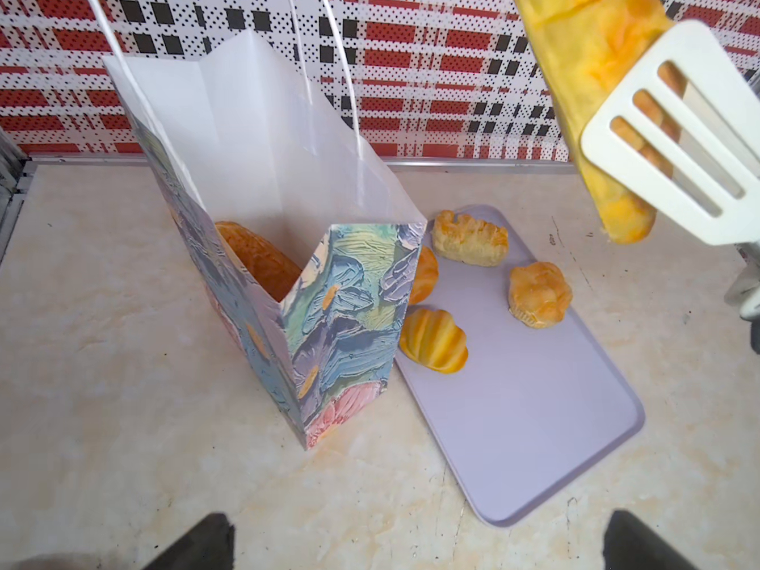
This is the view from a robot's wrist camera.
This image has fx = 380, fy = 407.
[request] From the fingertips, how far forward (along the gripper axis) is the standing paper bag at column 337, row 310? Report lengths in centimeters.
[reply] 17.5 centimetres.
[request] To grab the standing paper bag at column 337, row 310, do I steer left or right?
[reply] Left.
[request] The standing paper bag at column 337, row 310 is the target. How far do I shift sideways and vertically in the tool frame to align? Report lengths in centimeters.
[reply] 5.2 centimetres to the left, 2.6 centimetres down.
